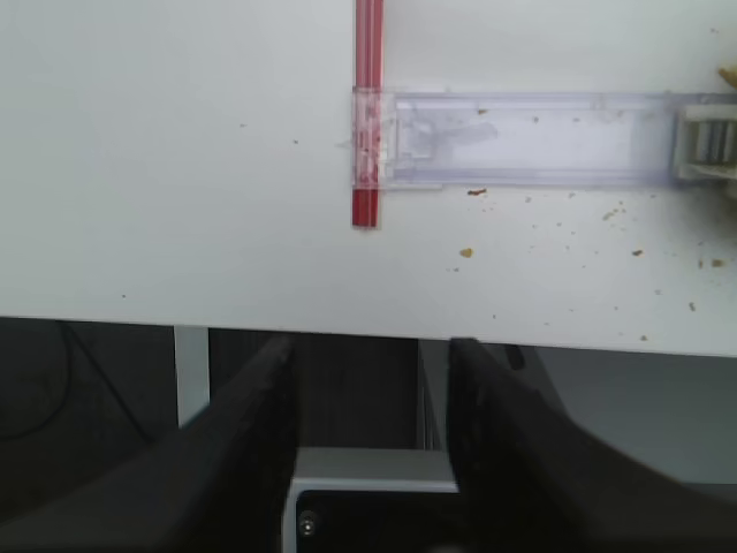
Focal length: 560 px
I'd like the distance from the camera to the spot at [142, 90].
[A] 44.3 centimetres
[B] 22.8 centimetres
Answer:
B
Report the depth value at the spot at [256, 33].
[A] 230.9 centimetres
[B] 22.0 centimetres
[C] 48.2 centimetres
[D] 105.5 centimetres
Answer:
B
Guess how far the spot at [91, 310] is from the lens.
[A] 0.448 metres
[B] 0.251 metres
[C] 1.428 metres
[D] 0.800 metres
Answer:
B
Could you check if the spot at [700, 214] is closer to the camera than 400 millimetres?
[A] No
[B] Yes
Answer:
B
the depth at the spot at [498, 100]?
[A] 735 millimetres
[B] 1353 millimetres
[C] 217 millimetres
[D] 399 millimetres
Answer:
C
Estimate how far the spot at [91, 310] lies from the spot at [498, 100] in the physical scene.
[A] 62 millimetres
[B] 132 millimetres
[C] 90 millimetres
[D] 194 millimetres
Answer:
D
